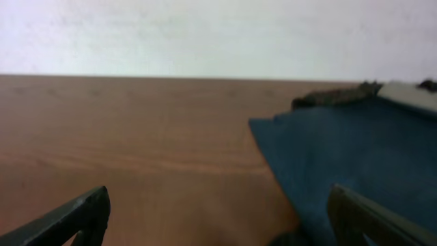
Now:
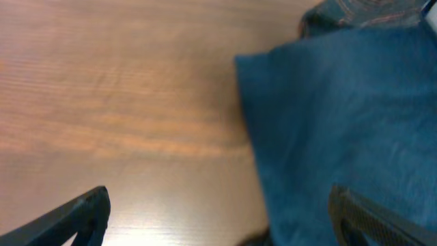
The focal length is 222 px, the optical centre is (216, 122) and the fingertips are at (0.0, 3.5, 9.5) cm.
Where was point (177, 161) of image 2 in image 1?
[208, 176]
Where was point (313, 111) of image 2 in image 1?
[315, 146]
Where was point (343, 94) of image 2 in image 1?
[334, 136]
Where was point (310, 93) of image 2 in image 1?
[310, 138]
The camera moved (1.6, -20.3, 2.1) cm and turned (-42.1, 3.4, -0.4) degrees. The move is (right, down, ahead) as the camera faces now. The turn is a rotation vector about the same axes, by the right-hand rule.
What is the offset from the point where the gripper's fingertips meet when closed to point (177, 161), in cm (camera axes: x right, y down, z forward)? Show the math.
Same point in image 1: (208, 176)
Lens distortion: small
Without the rotation = (208, 176) rotated by (42.1, -3.4, 0.4) degrees = (193, 2)
Shift in y = 2 − 161 = -159 px
Pixels from centre = 2 − 122 = -120 px
Depth = (focal length × move down − pixels from centre × move ahead) / shift = (222 × (-20.3) − (-120) × 2.1) / (-159) = (-4506.6 − (-252)) / (-159) = -4254.6 / (-159) = 26.8 cm
Right of the camera = (x − centre x) × depth / focal length = (177 − 216) × 26.8 / 222 = -4.7 cm
Down from the camera = (y − centre y) × depth / focal length = (161 − 122) × 26.8 / 222 = 4.7 cm
From the fingertips = (right, down, depth) − fingertips = (-4.7, 4.7, 26.8) − (0.0, 3.5, 9.5) = (-4.7, 1.2, 17.3) cm
Would closing now pinch that exact spot? no
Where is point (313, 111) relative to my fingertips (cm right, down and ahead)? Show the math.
Same point in image 1: (315, 146)
Lens distortion: small
Without the rotation = (315, 146) rotated by (42.1, -3.4, 0.4) degrees = (319, -36)
Shift in y = -36 − 111 = -147 px
Pixels from centre = -36 − 122 = -158 px
Depth = (focal length × move down − pixels from centre × move ahead) / shift = (222 × (-20.3) − (-158) × 2.1) / (-147) = (-4506.6 − (-331.8)) / (-147) = -4174.8 / (-147) = 28.4 cm
Right of the camera = (x − centre x) × depth / focal length = (313 − 216) × 28.4 / 222 = 12.4 cm
Down from the camera = (y − centre y) × depth / focal length = (111 − 122) × 28.4 / 222 = -1.4 cm
From the fingertips = (right, down, depth) − fingertips = (12.4, -1.4, 28.4) − (0.0, 3.5, 9.5) = (12.4, -4.9, 18.9) cm
Would closing now pinch that exact spot? no
